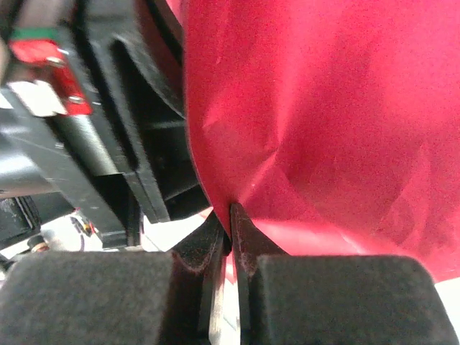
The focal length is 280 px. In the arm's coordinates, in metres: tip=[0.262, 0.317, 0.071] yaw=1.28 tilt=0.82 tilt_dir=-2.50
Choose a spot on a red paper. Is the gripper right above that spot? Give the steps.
Red paper: at (323, 102)
Going straight down, the gripper lands at: (246, 196)
Offset right in the picture ≈ 0.025 m
Offset up in the picture ≈ 0.052 m
Picture right, in the arm's axes = (cos(yaw), sin(yaw)) = (cos(1.28), sin(1.28)) = (0.287, 0.958)
Picture up, in the arm's axes = (-sin(yaw), cos(yaw)) = (-0.958, 0.287)
Move = offset right × picture right + offset up × picture up = 0.025 × (0.287, 0.958) + 0.052 × (-0.958, 0.287) = (-0.043, 0.039) m
Target = tip + move = (0.262, 0.317) + (-0.043, 0.039) = (0.219, 0.356) m
Length of the move = √((-0.043)² + 0.039²) = 0.058 m
Lined up (within 0.02 m)? 0.058 ≥ 0.02, so no
